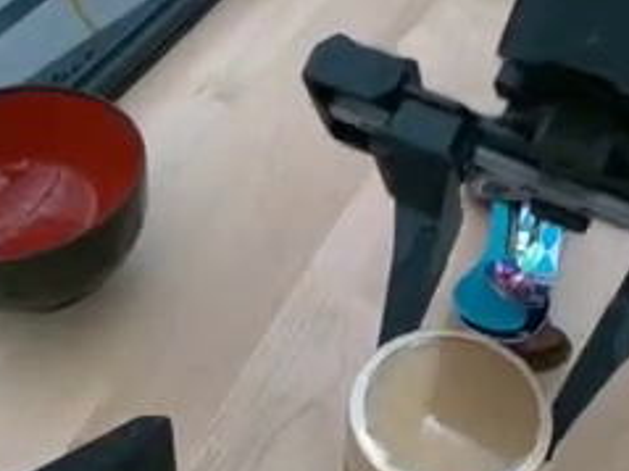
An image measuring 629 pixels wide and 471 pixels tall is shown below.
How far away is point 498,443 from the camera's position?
22.9 cm

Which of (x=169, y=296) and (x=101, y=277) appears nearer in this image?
(x=101, y=277)

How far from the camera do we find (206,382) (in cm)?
37.1

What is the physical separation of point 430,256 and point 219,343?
14.8 cm

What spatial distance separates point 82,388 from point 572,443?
21.0 cm

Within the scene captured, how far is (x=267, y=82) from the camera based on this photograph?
0.517 m

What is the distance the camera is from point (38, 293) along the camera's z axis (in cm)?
35.6

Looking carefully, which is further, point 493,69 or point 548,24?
point 493,69

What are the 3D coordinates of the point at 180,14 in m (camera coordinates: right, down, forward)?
(-0.083, -0.137, 0.546)

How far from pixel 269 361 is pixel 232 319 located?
0.030 meters

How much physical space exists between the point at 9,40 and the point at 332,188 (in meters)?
1.771

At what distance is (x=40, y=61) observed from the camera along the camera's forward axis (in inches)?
77.48

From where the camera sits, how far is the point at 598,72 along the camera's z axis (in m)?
0.214

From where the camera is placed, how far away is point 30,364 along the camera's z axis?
37.8 cm

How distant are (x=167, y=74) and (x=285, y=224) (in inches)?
5.65

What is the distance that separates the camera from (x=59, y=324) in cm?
39.3

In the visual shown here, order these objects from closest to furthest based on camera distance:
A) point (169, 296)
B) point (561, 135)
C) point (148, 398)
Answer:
point (561, 135) < point (148, 398) < point (169, 296)

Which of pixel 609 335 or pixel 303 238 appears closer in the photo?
pixel 609 335

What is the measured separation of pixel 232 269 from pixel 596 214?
21.1 cm

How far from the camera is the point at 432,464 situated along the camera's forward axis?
0.226 m

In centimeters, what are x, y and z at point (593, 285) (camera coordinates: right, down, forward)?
(13.6, 2.4, 40.8)

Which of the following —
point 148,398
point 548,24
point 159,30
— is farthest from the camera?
point 159,30

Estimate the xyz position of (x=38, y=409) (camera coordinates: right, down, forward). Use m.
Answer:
(-0.116, 0.074, 0.362)
